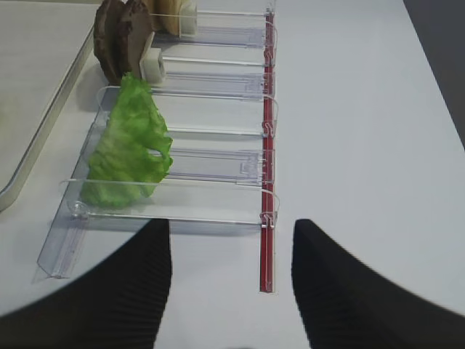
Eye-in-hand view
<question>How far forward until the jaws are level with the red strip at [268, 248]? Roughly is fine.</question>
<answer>15 cm.</answer>
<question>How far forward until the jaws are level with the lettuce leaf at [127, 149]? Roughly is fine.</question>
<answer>17 cm.</answer>
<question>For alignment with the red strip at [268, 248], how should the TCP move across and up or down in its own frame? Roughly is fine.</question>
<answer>Right by 3 cm, down by 11 cm.</answer>
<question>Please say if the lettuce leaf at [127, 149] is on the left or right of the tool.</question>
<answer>Left.</answer>
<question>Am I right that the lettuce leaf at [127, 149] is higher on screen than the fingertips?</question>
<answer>Yes.</answer>
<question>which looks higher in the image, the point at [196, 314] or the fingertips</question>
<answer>The fingertips.</answer>
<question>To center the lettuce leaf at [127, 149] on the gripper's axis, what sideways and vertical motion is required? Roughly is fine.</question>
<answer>Left by 9 cm, down by 3 cm.</answer>
